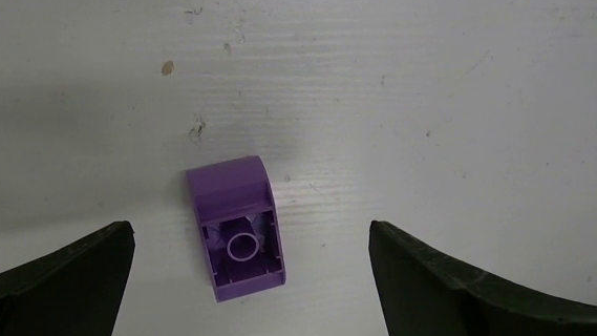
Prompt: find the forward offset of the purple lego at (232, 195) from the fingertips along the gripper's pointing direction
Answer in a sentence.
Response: The forward offset of the purple lego at (232, 195) from the gripper's fingertips along the gripper's pointing direction is 1.7 cm.

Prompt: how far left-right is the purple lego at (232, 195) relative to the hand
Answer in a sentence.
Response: Seen from the wrist camera, the purple lego at (232, 195) is offset from the fingertips by 0.7 cm to the left.

